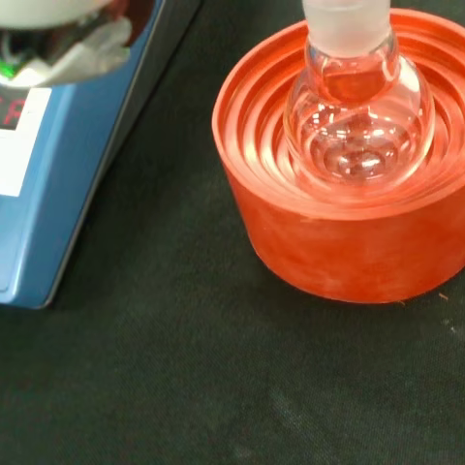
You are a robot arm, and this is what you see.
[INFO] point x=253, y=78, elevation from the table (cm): 4.4
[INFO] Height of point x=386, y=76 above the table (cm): 6.2
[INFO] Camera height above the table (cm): 17.6
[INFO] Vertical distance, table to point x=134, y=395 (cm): 0.0
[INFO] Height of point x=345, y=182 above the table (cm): 3.1
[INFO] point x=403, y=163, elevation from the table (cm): 3.3
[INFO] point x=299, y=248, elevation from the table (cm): 2.8
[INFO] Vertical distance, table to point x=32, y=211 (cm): 3.6
